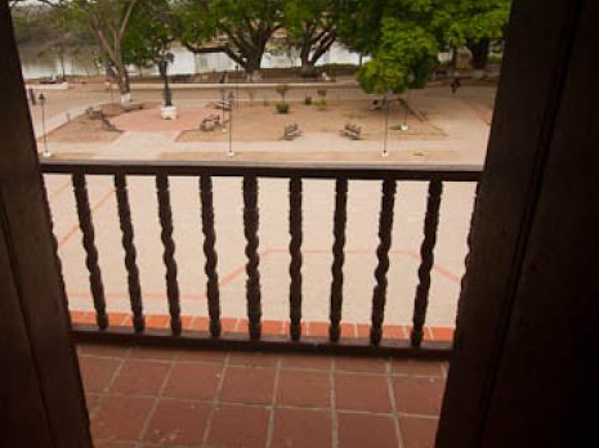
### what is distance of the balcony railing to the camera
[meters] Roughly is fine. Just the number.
2.6

